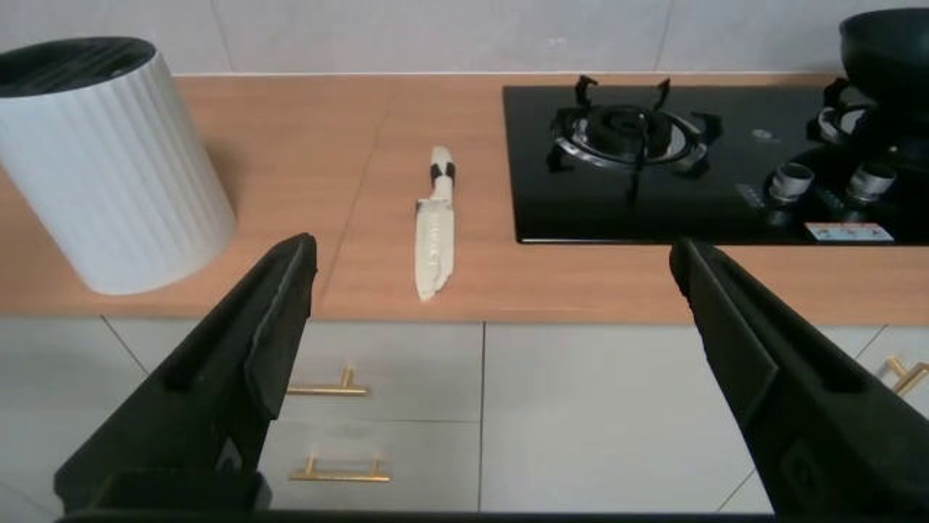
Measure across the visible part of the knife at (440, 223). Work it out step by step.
Physical size ≈ 4.4 cm
Edges: (415, 223), (455, 223)
Apparent size = 455 - 415 = 40 px
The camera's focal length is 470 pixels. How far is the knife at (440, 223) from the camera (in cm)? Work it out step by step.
Depth = focal length × physical size / apparent size = 470 × 4.4 / 40 = 51.7 cm
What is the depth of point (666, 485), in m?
0.792
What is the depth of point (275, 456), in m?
0.759
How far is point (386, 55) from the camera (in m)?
0.889
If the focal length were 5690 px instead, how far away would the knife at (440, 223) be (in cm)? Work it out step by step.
Depth = focal length × physical size / apparent size = 5690 × 4.4 / 40 = 625.9 cm
